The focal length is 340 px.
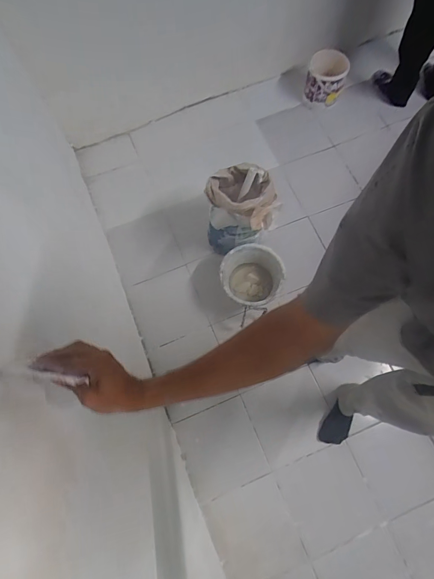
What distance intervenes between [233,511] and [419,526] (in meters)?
0.695

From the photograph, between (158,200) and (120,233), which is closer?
(120,233)

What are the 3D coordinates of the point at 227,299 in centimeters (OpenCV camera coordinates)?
(4.5, 4.3, 153.3)

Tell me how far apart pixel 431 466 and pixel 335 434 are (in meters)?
0.366

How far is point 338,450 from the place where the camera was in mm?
1345

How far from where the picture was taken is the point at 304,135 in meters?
1.884

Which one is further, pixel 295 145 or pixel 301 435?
pixel 295 145

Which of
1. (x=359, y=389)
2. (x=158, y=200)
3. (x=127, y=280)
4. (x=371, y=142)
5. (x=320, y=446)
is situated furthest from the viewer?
(x=158, y=200)

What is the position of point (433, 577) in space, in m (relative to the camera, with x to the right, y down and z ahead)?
(0.784, 1.043, 1.244)

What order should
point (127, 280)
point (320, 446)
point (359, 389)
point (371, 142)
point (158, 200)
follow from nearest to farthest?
point (359, 389), point (320, 446), point (127, 280), point (371, 142), point (158, 200)

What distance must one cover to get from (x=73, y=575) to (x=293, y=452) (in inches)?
32.69

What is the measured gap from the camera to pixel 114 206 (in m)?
2.073

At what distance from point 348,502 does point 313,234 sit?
1.187m

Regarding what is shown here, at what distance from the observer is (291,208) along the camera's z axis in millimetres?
1844

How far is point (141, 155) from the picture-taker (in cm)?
204.8

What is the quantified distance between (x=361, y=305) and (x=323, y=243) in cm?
148.5

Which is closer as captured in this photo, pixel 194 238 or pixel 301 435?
pixel 301 435

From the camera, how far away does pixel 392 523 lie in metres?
1.294

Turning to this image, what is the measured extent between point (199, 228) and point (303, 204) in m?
0.586

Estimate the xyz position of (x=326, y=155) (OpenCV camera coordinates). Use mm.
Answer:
(601, -738, 1886)

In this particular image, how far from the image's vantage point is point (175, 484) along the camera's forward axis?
1.330m

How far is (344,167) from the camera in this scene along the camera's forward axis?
1863 millimetres

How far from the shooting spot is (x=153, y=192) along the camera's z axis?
2171mm
